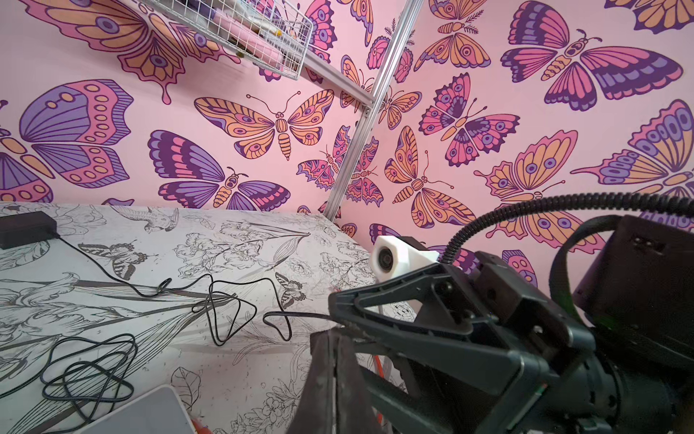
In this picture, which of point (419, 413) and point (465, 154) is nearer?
point (419, 413)

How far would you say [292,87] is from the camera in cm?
62.3

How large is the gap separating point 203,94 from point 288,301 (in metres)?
0.420

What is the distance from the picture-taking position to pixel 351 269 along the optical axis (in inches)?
24.45

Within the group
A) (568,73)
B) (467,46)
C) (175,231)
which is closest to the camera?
(175,231)

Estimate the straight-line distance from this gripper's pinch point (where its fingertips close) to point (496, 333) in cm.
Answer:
7.5

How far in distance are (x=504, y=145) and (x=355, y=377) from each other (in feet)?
2.246

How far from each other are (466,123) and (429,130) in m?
0.097

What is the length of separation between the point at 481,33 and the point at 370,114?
0.343 metres

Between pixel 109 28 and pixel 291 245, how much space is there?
47.9cm

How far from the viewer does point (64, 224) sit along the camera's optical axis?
37.2 cm

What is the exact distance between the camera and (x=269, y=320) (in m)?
0.372

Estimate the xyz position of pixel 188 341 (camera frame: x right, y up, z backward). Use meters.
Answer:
(-0.175, -0.147, -0.296)

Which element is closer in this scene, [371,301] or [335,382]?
[335,382]

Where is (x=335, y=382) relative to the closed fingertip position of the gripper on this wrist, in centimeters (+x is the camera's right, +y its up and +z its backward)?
(0.1, 0.4, 2.3)

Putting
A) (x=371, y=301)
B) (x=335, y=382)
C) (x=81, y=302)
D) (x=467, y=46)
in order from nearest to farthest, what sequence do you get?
(x=335, y=382), (x=371, y=301), (x=81, y=302), (x=467, y=46)

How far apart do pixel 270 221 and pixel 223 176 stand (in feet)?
0.524

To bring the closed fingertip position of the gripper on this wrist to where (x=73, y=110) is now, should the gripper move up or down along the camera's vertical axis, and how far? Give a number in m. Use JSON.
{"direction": "up", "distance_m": 0.202}

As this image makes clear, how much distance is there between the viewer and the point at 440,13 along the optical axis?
0.696 m

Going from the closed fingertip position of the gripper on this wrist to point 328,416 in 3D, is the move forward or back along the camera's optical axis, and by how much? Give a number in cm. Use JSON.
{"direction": "back", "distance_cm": 3.6}

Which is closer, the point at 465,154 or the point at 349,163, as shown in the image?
the point at 465,154

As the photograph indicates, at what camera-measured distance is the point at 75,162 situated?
412mm

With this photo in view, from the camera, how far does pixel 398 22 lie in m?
0.752

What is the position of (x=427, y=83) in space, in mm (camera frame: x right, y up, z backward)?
(277, 351, -713)

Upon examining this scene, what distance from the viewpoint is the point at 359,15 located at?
0.661m

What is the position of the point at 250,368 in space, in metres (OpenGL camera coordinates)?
(-0.101, -0.179, -0.298)

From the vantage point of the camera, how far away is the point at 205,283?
38.5 centimetres
